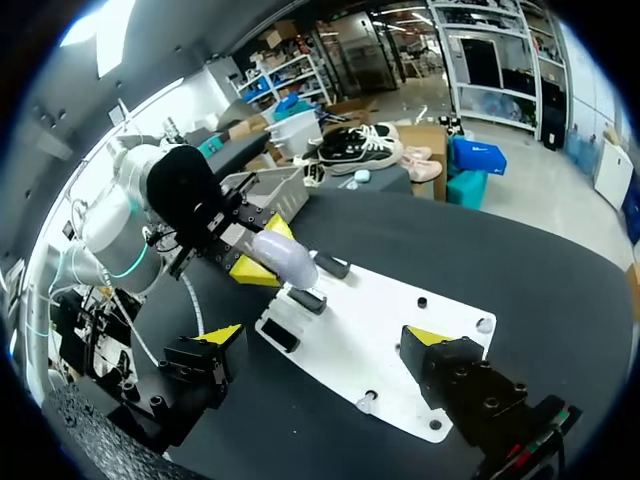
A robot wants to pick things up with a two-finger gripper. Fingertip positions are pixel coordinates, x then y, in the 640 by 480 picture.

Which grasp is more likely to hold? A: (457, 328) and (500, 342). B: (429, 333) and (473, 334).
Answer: A

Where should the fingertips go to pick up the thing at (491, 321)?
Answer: [[459, 325], [501, 334]]

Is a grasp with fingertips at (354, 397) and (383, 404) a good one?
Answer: Yes

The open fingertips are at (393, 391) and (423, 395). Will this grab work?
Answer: No

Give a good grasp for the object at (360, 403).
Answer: [[352, 397], [385, 404]]

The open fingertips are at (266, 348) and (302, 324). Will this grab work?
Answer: Yes

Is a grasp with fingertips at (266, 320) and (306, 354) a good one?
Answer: Yes

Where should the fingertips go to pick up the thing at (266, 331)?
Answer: [[274, 349], [293, 324]]

